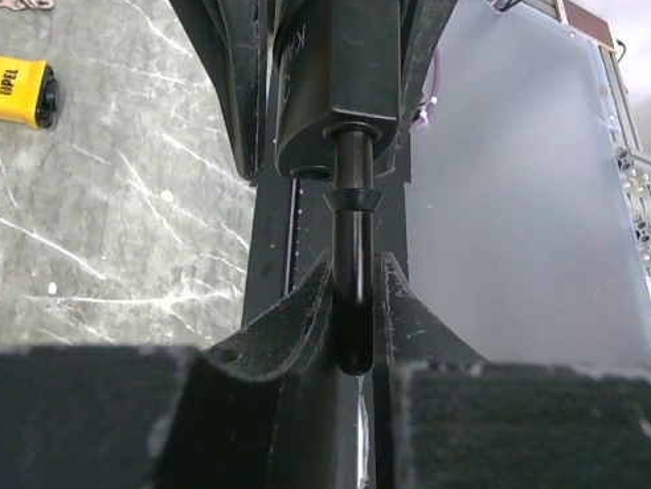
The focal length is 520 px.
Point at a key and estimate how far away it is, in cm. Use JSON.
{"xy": [9, 1], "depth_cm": 42.2}
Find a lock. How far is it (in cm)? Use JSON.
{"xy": [21, 88], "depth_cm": 37.2}
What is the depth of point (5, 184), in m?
0.367
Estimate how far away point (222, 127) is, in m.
0.473
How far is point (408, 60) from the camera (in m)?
0.144
